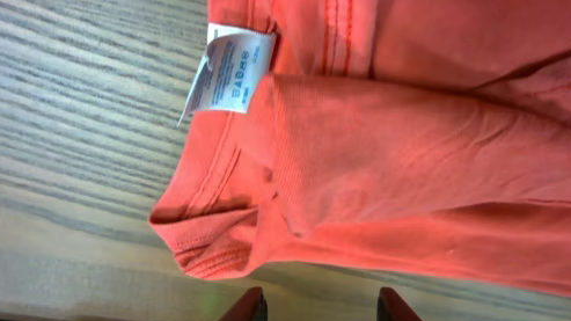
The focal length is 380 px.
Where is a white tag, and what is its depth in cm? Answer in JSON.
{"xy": [235, 60], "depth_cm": 13.8}
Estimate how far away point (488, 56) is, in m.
0.152
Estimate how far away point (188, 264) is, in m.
0.199
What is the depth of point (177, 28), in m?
0.140
